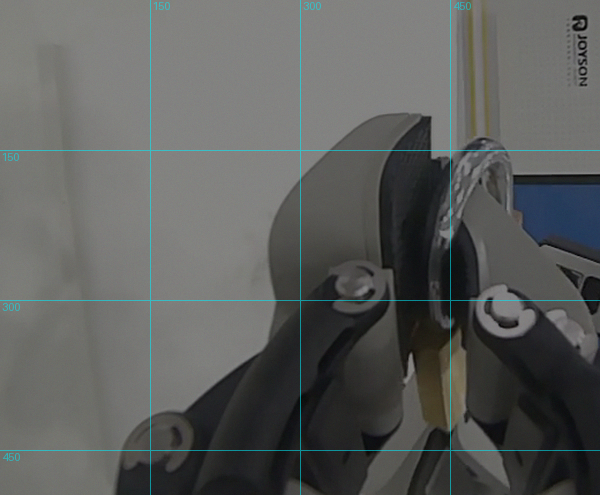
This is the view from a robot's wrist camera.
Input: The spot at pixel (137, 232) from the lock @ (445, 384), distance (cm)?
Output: 19.1 centimeters
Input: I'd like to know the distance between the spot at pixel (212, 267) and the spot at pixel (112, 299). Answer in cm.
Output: 6.4 centimeters
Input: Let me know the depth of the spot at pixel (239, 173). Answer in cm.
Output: 33.4 centimeters
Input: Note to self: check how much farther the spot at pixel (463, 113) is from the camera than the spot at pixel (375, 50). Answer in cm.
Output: 241.6 centimeters
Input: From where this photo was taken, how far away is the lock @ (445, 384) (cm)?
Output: 12.7 centimeters
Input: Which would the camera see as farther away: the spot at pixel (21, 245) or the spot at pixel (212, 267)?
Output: the spot at pixel (212, 267)
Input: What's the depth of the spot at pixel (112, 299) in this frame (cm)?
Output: 27.4 centimeters
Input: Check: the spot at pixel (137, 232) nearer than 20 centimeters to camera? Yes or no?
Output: no
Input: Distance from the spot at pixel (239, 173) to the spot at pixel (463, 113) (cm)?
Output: 279.0 centimeters
